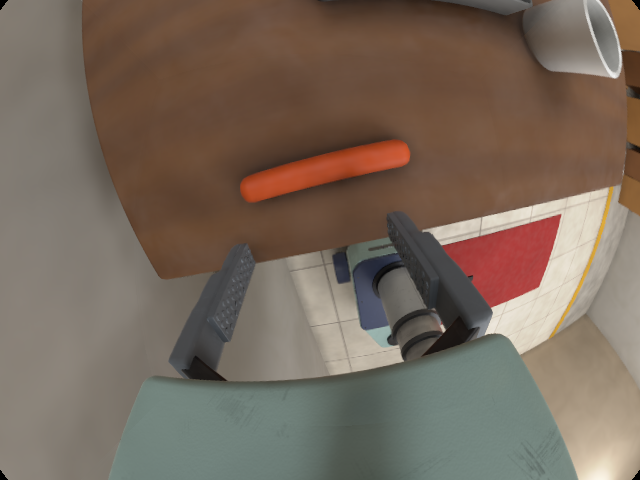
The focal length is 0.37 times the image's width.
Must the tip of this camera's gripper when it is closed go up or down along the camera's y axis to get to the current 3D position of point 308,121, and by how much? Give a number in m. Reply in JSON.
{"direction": "up", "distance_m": 0.067}

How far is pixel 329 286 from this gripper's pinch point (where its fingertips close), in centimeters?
107.5

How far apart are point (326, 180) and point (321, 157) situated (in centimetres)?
1.3

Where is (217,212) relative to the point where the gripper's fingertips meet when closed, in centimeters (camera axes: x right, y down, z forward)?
(-6.7, -1.8, 1.2)

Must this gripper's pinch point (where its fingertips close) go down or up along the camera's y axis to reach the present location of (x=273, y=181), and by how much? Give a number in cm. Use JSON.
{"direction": "up", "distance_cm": 3.1}

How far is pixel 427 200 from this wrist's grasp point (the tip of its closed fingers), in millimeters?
79

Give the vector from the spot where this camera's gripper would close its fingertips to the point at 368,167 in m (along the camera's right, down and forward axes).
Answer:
(0.027, -0.039, -0.014)

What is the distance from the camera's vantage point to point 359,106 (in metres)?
0.118

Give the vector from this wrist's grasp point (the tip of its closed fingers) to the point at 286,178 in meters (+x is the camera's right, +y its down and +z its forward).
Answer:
(-0.017, -0.033, -0.012)

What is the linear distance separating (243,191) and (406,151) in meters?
0.092

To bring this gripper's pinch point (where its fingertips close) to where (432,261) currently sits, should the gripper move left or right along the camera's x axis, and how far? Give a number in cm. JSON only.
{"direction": "right", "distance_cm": 4.3}

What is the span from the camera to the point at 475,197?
0.145m

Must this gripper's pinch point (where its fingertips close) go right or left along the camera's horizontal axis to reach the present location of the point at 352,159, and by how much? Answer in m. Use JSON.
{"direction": "right", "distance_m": 0.018}

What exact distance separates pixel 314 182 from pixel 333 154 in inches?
0.72

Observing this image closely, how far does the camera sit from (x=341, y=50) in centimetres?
10.2

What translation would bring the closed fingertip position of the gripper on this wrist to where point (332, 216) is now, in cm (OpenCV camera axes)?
(0.9, -1.5, 1.6)

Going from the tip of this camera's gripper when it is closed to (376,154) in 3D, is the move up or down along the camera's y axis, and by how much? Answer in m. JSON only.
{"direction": "up", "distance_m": 0.045}

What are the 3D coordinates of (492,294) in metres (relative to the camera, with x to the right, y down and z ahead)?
(1.164, 0.368, 1.279)

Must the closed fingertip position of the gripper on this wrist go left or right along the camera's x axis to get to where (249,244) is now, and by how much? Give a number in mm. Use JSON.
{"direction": "left", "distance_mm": 48}

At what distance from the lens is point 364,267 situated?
83.6 centimetres
